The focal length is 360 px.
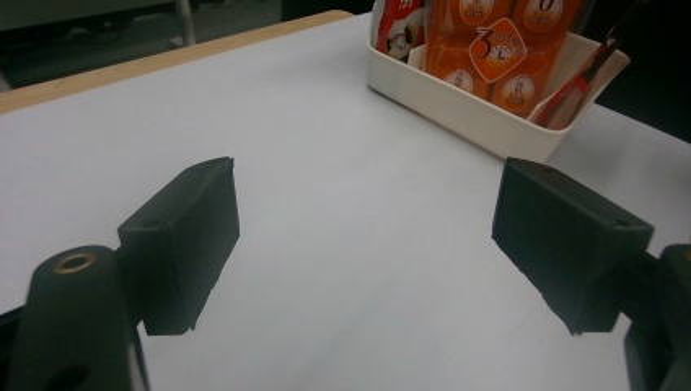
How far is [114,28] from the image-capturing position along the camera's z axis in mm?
1843

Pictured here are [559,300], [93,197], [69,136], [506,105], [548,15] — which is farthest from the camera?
[506,105]

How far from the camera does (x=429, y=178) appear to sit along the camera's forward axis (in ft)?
1.06

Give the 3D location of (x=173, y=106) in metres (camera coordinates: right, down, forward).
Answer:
(-0.170, -0.088, 0.348)

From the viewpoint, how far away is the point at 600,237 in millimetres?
70

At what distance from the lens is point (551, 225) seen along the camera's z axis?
0.08 meters

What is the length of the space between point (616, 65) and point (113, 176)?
18.02 inches

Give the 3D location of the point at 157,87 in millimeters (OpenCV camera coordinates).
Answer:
(-197, -114, 368)

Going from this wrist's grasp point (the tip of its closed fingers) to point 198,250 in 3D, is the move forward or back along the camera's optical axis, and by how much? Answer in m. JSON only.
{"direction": "back", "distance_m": 0.029}

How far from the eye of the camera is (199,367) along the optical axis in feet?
0.61

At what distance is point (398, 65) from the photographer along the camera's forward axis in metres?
0.37

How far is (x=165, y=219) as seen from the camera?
0.07 metres

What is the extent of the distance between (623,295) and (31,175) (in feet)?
1.16

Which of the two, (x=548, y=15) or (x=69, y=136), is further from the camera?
(x=548, y=15)

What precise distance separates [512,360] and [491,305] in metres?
0.04

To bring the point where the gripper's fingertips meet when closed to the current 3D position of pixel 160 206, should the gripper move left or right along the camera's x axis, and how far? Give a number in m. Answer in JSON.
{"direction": "left", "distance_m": 0.044}

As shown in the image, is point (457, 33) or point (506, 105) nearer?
point (457, 33)

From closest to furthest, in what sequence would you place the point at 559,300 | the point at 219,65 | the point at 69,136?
the point at 559,300
the point at 69,136
the point at 219,65

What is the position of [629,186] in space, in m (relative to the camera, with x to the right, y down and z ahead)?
(0.286, -0.010, 0.353)

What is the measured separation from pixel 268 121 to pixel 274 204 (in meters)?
0.11

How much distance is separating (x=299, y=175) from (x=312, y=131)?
67 mm

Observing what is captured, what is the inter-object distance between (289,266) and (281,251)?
1.3cm

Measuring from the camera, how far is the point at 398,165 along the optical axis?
0.33 m

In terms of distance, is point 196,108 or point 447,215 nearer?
point 447,215

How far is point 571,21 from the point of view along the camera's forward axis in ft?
1.15

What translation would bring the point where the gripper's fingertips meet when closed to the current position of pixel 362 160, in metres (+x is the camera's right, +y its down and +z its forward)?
(0.011, -0.028, 0.220)

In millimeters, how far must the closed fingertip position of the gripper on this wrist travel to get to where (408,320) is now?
145
